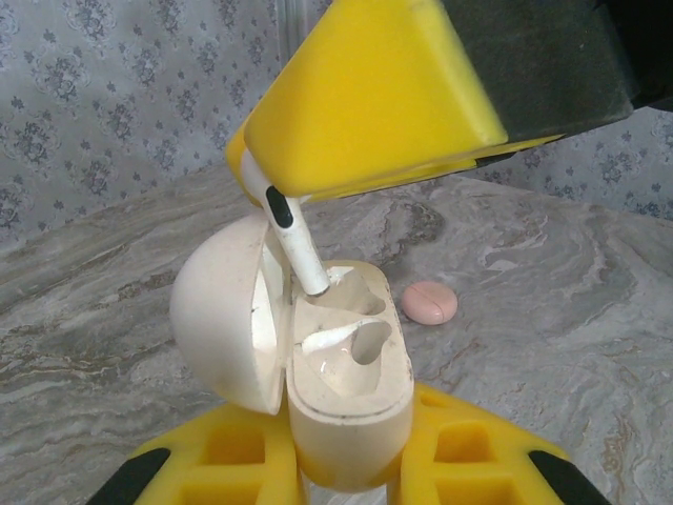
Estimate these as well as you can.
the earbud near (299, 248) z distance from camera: 3.0 in
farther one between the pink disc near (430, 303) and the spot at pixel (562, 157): the spot at pixel (562, 157)
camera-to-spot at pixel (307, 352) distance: 2.7 in
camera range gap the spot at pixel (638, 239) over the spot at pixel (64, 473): 9.6 in
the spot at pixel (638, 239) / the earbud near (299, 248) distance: 22.0 in
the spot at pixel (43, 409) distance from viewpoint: 11.5 in
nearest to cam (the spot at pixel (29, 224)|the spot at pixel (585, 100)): the spot at pixel (585, 100)
